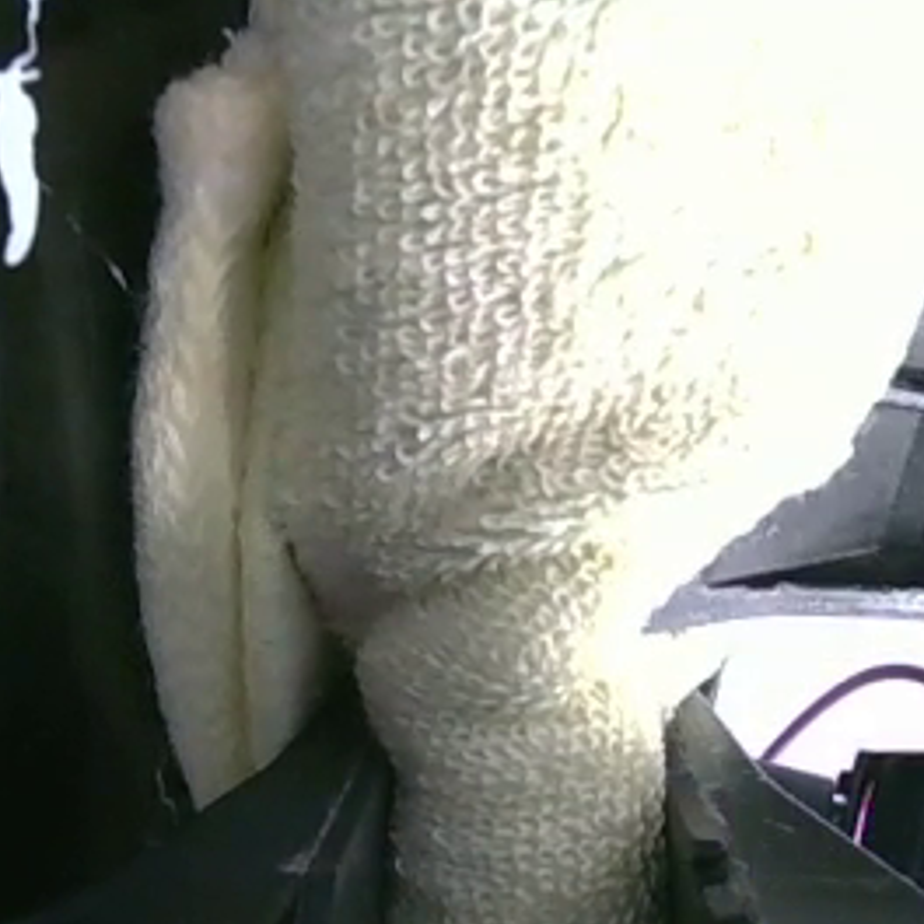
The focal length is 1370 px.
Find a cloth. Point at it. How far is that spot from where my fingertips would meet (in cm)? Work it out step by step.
Where the fingertips would meet: pixel (526, 704), depth ≈ 14.9 cm
Cloth: pixel (565, 166), depth ≈ 9.5 cm
Ahead = object depth - fingertip depth = 9.5 - 14.9 = -5.4 cm
Right of the fingertips ≈ 0.3 cm
Down from the fingertips ≈ -4.5 cm
Total distance = √(ahead² + right² + down²) = √((-5.4)² + 0.3² + (-4.5)²) = 7.0 cm
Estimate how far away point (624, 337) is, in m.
0.10
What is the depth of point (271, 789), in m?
0.10
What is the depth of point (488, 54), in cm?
9.2
